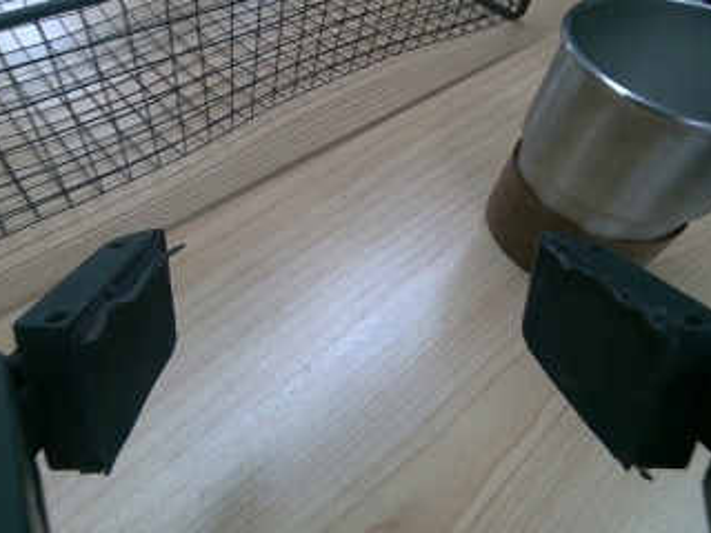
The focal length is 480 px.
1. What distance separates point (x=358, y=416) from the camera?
6 in.
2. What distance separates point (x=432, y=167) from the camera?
9 in.
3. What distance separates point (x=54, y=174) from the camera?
8 in.
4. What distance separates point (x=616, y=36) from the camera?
7 in.
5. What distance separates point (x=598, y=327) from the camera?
3 in.
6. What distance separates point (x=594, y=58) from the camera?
7 in.
